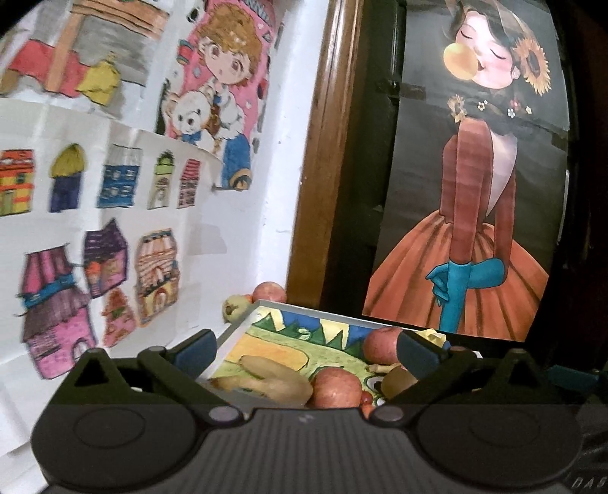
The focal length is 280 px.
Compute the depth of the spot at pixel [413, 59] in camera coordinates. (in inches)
24.2 in
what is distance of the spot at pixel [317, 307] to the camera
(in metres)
0.608 m
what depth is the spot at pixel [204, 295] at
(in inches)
16.3 in
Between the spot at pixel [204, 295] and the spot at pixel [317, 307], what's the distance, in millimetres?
269 mm
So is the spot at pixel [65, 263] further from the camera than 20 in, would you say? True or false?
false
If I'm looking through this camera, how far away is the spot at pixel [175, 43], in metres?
0.212 m
